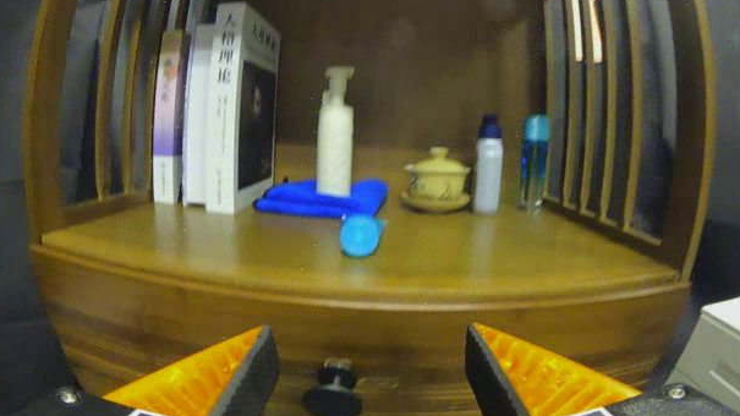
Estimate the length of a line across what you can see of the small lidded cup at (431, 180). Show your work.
Real size ≈ 7.4 cm
Edges: (407, 180), (467, 180)
Size in pixels = 467 - 407 = 60 px
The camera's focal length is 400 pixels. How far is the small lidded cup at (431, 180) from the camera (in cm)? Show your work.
Distance from the camera = focal length · real size / size in pixels = 400 · 7.4 / 60 = 49.3 cm
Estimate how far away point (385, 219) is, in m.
0.438
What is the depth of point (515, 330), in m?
0.231
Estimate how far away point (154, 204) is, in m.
0.428
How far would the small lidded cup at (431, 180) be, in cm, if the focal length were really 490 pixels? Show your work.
Distance from the camera = focal length · real size / size in pixels = 490 · 7.4 / 60 = 60.4 cm
